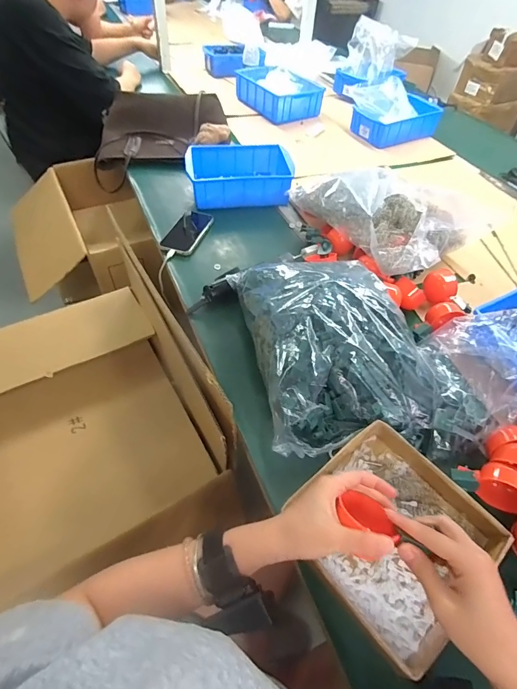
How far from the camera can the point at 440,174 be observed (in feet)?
3.454

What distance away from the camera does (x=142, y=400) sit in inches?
27.29

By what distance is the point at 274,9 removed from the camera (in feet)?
7.008

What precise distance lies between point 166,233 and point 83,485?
0.527 m

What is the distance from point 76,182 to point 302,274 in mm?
950

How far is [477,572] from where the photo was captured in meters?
0.300

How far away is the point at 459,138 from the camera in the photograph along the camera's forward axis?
4.676ft

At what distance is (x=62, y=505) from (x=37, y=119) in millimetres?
1346

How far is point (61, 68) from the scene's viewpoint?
1251mm

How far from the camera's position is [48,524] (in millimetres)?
576

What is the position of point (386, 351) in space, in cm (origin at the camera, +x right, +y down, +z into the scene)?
(19.1, 1.1, 53.7)

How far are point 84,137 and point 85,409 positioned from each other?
128.0 cm

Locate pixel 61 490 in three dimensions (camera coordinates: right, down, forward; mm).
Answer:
(-333, 248, 608)

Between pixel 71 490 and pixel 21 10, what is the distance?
1388 mm

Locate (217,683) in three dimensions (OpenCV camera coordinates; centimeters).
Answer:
(-2.6, 21.5, 22.8)

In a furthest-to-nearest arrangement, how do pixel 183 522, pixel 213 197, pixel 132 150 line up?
pixel 132 150 → pixel 213 197 → pixel 183 522

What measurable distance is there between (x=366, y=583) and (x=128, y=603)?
24.7cm

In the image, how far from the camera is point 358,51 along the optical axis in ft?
4.601

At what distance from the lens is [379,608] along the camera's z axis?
1.234 feet

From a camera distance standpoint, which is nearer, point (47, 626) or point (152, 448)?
point (47, 626)

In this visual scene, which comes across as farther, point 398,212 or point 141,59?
point 141,59

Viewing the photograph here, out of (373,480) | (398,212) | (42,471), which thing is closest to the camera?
(373,480)

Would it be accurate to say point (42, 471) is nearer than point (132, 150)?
Yes
